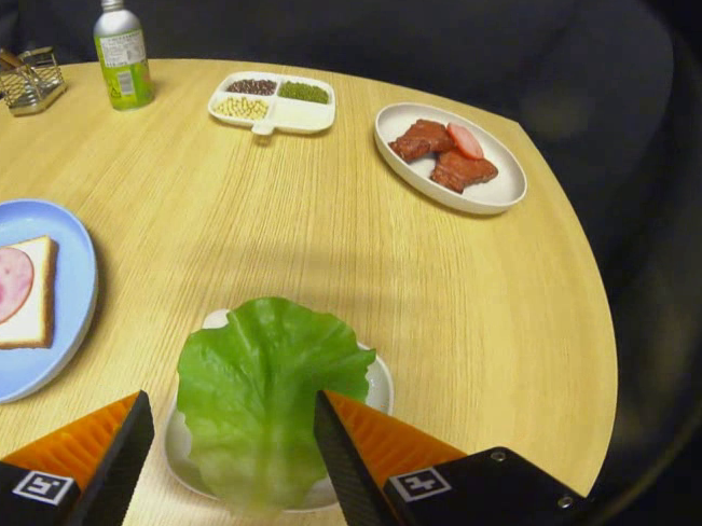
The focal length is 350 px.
Which of the two, the small white tray at column 377, row 382 or the green lettuce leaf at column 263, row 389, is further from the camera? Reply in plain English. Between the small white tray at column 377, row 382 and the green lettuce leaf at column 263, row 389, the one lying at greater depth is the small white tray.
How far would I have to move to get from the small white tray at column 377, row 382 to the blue plate at column 76, row 271 in a straight line? Reply in plain English. The distance of the small white tray at column 377, row 382 from the blue plate at column 76, row 271 is about 247 millimeters.
I'd like the distance from the camera to the surface at column 2, row 240. Reply in plain English. The range from the camera to the surface at column 2, row 240 is 203 millimeters.
The surface at column 87, row 143 to the white oval plate at column 490, row 190, how far? Reply in plain English. Taking depth into account, the surface at column 87, row 143 and the white oval plate at column 490, row 190 are 498 millimeters apart.
Of the green-labelled bottle at column 123, row 53 and the blue plate at column 76, row 271, which has the smaller depth? Reply in plain English. Weighing the green-labelled bottle at column 123, row 53 against the blue plate at column 76, row 271 for camera distance, the nearer is the blue plate.
